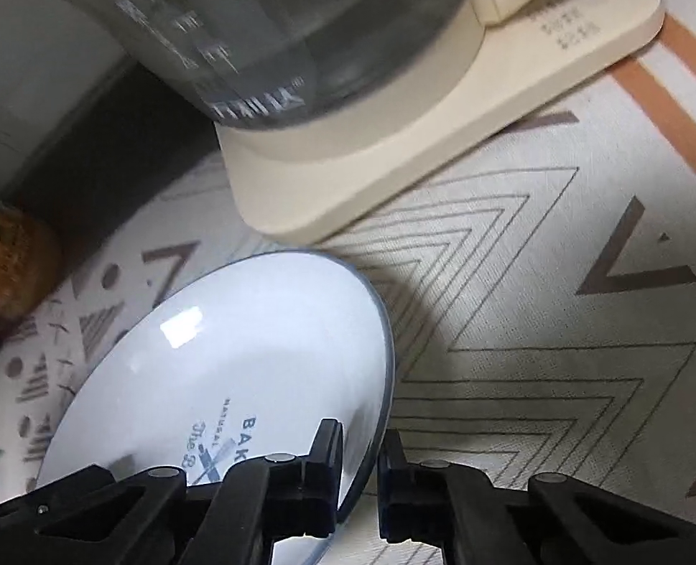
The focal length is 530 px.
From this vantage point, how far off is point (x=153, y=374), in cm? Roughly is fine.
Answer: It's 20cm away.
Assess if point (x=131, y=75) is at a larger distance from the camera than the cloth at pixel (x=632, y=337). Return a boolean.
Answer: True
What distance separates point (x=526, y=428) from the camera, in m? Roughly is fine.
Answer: Close to 0.17m.
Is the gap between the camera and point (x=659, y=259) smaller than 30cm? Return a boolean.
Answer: True
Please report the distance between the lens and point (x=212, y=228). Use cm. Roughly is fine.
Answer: 27cm from the camera.
